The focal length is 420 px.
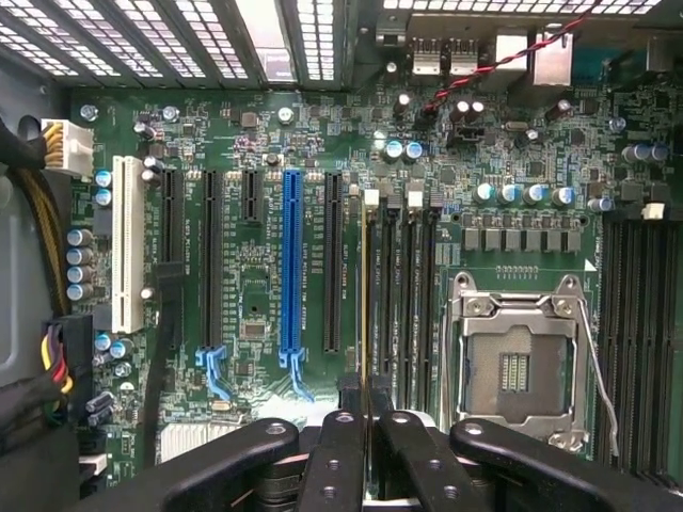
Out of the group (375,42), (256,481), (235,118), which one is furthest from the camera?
(235,118)

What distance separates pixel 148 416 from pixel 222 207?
113 mm

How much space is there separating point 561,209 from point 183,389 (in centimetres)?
21.7

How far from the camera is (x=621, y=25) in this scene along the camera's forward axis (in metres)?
0.18

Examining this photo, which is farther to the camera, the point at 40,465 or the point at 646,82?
the point at 646,82

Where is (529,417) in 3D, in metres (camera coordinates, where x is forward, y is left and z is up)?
(0.214, -0.097, -0.080)

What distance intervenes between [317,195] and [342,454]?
14.7 cm

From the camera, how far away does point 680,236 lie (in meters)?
0.22

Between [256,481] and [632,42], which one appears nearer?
[256,481]

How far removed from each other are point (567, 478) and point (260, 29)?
0.548 feet

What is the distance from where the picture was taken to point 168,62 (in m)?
0.18

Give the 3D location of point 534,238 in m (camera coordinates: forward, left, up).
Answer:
(0.211, -0.098, 0.012)

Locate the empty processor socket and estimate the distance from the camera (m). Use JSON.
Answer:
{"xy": [517, 368], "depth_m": 0.216}

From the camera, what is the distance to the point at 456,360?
0.708 feet

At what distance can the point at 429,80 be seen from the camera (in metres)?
0.20

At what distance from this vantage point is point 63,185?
0.678 ft

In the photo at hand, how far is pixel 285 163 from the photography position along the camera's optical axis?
0.703 feet

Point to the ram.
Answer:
(365, 300)

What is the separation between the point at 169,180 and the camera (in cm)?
20.7
